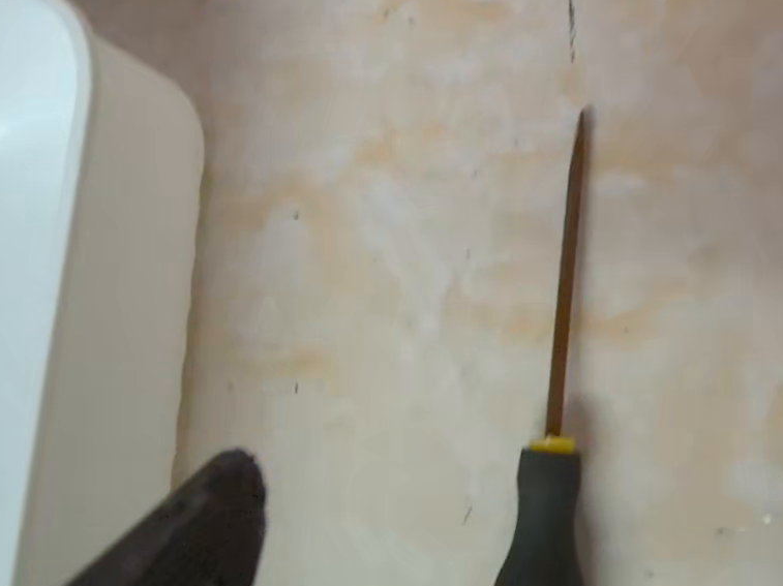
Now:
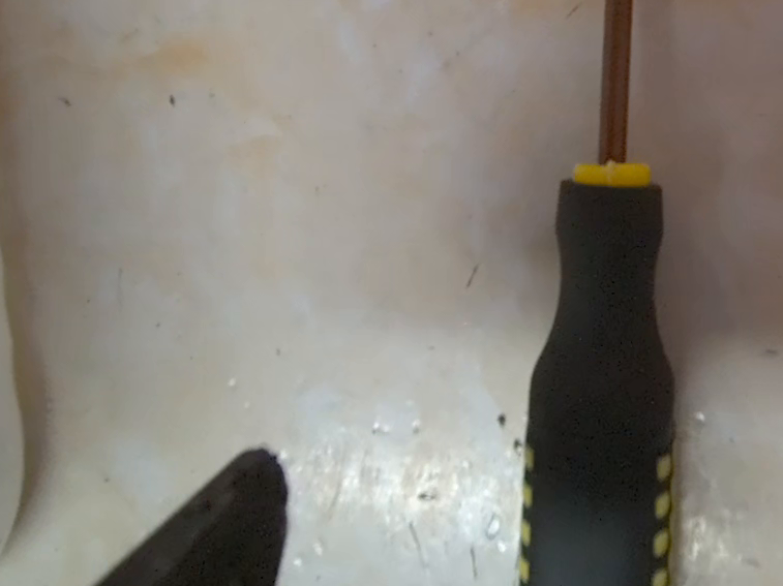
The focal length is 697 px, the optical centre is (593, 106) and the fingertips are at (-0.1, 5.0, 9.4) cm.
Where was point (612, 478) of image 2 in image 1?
out of view
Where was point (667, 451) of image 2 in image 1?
out of view
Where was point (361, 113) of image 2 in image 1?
[409, 402]
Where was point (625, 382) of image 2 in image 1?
[548, 545]
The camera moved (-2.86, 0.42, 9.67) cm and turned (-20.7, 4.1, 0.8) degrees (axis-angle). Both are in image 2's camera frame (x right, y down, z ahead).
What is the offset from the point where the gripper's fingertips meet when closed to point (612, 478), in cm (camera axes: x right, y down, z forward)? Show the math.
Match in image 1: out of view, so can't triangulate
Depth ≈ 10.1 cm
Right of the camera ≈ 0.3 cm
Down from the camera ≈ 5.1 cm
From the fingertips = (right, down, depth) − fingertips = (0.3, 5.1, 10.1) − (-0.1, 5.0, 9.4) = (0.4, 0.1, 0.7) cm
If I closed now, would that point be between the fingertips? maybe
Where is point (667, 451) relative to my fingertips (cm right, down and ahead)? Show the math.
Match in image 1: out of view, so can't triangulate
Depth ≈ 10.7 cm
Right of the camera ≈ 1.1 cm
Down from the camera ≈ 5.0 cm
From the fingertips = (right, down, depth) − fingertips = (1.1, 5.0, 10.7) − (-0.1, 5.0, 9.4) = (1.2, 0.0, 1.3) cm
If I closed now, would that point be between the fingertips? maybe
